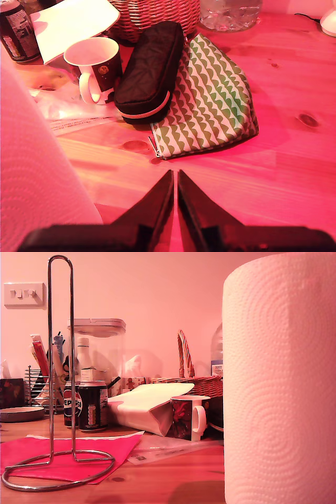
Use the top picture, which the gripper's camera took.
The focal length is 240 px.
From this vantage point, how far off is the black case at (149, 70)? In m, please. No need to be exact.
Around 0.35 metres

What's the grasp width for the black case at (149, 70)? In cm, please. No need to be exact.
Around 8 centimetres

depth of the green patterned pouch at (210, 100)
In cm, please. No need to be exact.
Around 35 centimetres

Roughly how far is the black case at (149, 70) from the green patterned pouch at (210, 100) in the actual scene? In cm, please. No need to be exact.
Around 10 centimetres

